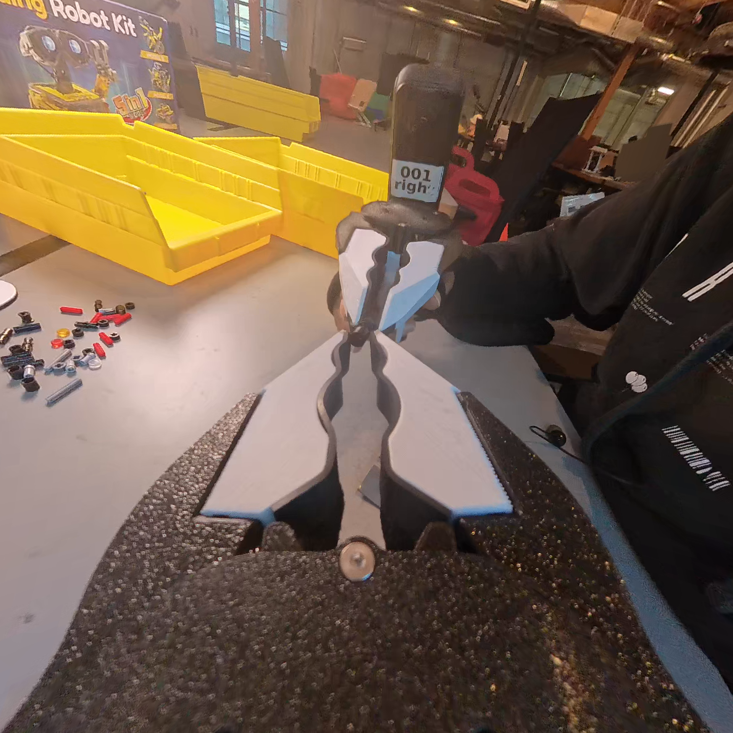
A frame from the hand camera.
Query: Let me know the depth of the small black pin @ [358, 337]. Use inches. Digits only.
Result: 6.0
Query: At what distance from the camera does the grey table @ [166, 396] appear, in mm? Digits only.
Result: 240
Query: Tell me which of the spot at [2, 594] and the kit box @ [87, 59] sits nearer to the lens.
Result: spot at [2, 594]
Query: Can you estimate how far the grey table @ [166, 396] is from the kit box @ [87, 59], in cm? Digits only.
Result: 53.9
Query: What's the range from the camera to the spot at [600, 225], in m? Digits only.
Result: 0.327
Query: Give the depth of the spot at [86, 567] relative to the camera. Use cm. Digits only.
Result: 15.6
